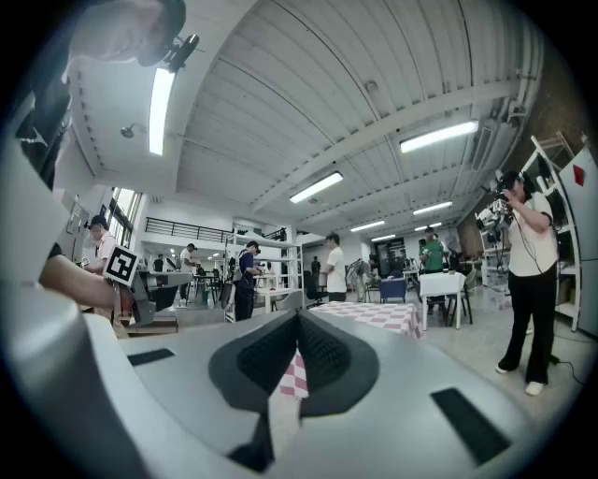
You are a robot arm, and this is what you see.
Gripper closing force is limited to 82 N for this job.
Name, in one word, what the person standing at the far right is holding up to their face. Camera
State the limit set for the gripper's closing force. 82 N
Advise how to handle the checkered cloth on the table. Pinch it gently by an edge and lift slowly so it doesn't drag anything off the table.
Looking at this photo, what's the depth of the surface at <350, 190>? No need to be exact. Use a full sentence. The distance from the camera to the surface at <350, 190> is 3.3 m.
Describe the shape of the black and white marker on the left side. The marker is a flat square.
